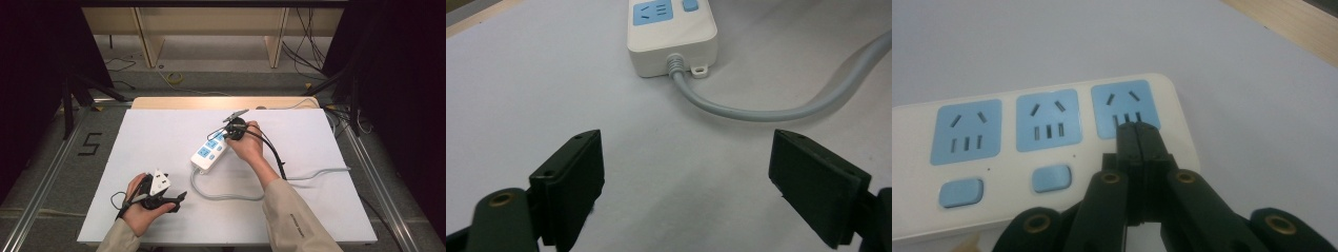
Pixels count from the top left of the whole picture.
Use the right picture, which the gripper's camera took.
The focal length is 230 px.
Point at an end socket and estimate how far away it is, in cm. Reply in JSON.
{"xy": [1126, 107], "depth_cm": 13.0}
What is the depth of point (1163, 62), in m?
0.182
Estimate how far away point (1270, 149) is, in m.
0.154
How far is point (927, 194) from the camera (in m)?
0.107
